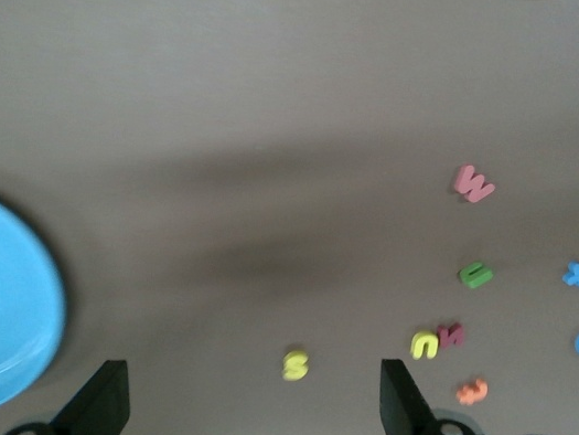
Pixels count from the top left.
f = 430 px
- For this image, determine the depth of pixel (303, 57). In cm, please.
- That's 32.7 centimeters.
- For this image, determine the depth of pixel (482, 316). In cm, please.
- That's 42.4 centimeters.
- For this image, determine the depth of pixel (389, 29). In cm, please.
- That's 33.2 centimeters.
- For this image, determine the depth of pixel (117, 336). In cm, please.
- That's 36.4 centimeters.
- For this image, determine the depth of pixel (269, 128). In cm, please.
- That's 33.8 centimeters.
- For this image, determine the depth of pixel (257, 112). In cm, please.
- That's 33.3 centimeters.
